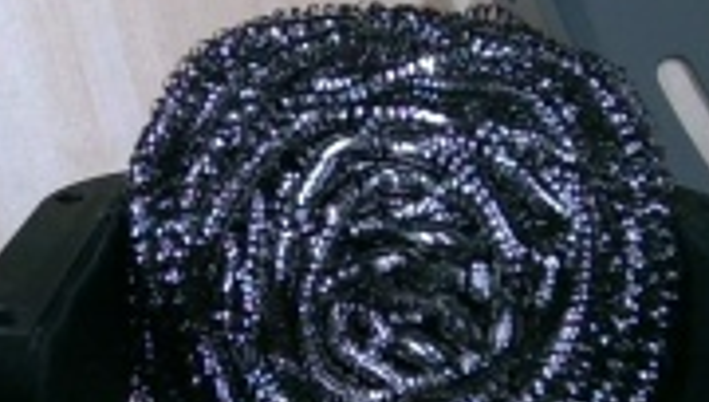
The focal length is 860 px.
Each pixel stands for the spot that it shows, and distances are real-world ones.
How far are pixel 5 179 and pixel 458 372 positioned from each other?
16.4 cm

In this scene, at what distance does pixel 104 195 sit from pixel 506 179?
0.04m

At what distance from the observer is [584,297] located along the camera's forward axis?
7.0 cm

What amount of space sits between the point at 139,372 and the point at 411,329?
0.086ft

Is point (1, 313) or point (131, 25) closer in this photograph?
point (1, 313)

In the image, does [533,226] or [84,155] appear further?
[84,155]

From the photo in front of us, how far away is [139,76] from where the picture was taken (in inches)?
7.97

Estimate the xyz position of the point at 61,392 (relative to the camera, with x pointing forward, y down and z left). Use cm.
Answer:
(6.6, 1.5, 2.3)

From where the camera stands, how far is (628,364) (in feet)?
0.24

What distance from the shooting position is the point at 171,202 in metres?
0.07

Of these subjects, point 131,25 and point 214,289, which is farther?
point 131,25

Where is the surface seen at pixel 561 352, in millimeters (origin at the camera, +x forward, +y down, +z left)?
(70, 12, -16)

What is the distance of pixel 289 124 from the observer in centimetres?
7.0

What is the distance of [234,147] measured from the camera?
7.1 centimetres

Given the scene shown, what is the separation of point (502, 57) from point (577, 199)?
0.043ft

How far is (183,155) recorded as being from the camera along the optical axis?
7.3 cm

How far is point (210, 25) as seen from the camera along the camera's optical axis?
202 millimetres

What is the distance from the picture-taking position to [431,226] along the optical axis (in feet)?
0.22

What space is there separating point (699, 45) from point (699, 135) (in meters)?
0.02

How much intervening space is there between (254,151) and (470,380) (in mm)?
25

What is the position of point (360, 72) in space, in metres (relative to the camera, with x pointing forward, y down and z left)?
(0.070, -0.011, 0.000)
